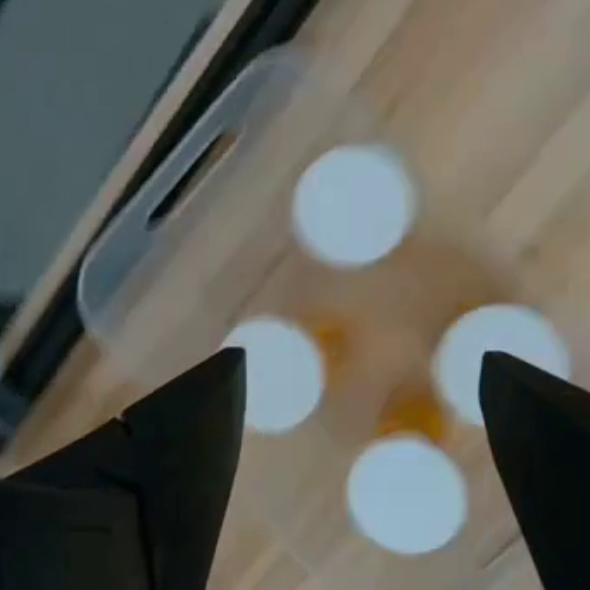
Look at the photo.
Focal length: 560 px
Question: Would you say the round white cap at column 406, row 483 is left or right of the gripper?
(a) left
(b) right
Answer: b

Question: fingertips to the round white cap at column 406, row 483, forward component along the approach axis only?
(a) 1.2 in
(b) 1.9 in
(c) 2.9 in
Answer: c

